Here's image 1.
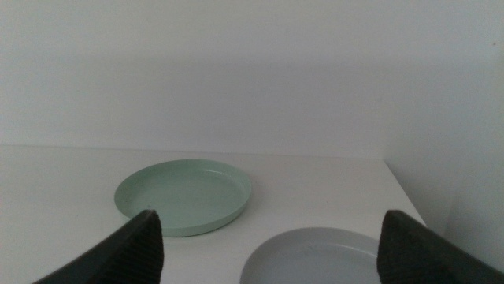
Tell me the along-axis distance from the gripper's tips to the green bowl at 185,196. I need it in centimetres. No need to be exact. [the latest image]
37cm
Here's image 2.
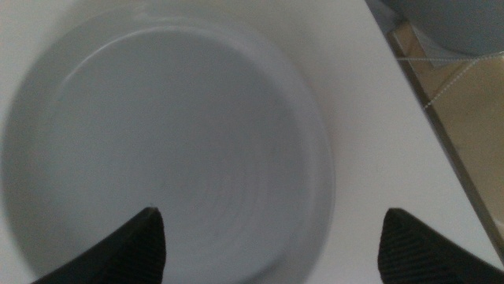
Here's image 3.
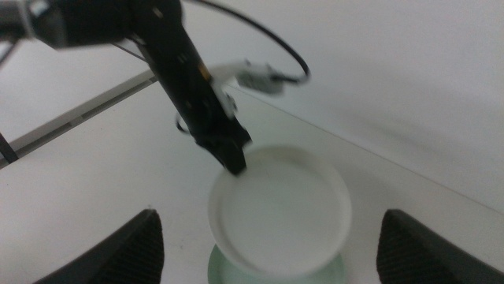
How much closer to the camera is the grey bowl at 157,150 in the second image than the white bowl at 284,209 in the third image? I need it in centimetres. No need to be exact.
25cm
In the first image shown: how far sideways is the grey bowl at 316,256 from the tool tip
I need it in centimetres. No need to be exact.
right: 7cm
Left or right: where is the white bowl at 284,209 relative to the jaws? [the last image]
right
